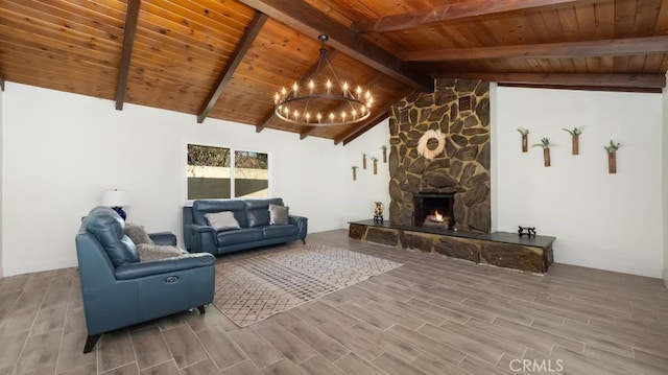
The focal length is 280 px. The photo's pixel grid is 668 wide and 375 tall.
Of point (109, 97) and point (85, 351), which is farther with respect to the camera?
point (109, 97)

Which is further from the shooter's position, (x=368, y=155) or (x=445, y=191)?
(x=368, y=155)

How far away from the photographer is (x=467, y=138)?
17.5ft

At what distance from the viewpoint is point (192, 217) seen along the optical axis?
5.31 metres

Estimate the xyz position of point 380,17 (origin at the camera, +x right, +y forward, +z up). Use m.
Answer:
(0.60, 3.62, 2.21)

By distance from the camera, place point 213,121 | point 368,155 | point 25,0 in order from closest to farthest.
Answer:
point 25,0, point 213,121, point 368,155

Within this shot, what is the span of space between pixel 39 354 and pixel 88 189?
324cm

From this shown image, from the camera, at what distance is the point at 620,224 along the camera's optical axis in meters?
4.06

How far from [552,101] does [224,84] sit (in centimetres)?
544

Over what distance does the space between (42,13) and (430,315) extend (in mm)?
5364

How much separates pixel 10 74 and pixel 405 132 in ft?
21.7

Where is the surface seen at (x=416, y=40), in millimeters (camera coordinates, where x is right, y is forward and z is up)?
(1221, 4105, 2165)

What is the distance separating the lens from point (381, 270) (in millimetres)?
4223

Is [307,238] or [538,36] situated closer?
[538,36]

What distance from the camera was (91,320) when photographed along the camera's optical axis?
220cm

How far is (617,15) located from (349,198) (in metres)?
6.26

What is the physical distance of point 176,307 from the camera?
8.56 feet

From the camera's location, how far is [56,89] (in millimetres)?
4312

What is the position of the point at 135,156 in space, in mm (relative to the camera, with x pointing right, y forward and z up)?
(-3562, 5000, 561)

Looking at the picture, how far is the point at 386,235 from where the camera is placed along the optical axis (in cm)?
589

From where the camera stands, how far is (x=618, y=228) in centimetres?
407

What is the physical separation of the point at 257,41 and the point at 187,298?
358cm

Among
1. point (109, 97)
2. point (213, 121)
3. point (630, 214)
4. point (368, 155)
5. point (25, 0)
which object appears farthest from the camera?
point (368, 155)
